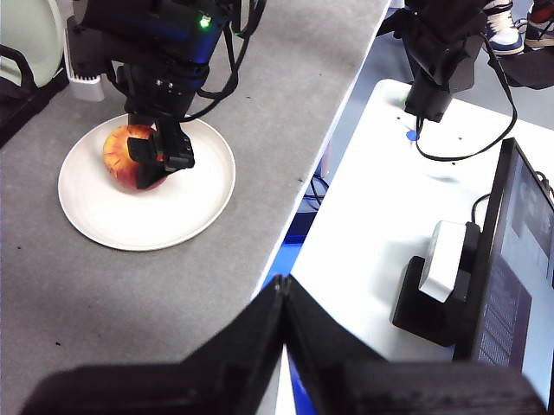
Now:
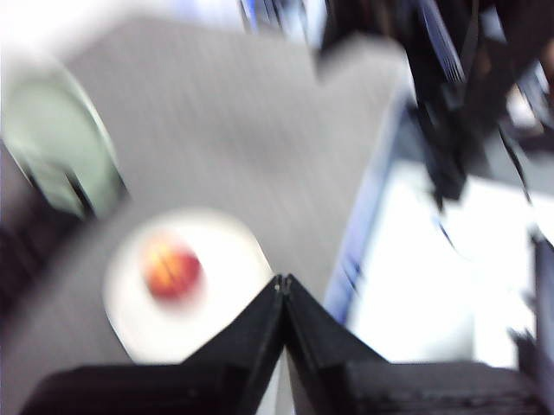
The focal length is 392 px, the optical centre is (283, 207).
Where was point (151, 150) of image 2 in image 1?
hidden
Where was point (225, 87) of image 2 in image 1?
out of view
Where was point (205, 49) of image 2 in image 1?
out of view
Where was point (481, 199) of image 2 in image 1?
[461, 120]
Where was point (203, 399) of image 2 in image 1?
on the gripper
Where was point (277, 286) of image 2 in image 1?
on the gripper
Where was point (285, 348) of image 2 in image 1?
on the gripper
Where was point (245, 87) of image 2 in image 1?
out of view
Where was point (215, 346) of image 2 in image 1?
on the gripper
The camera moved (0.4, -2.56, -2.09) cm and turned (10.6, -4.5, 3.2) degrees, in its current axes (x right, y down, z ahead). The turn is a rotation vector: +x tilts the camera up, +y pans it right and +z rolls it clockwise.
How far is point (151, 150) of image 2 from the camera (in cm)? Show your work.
In image 1: hidden, so can't triangulate
Estimated depth ≈ 69.0 cm
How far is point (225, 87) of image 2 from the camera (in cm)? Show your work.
In image 1: out of view, so can't triangulate
Estimated depth ≈ 81.0 cm
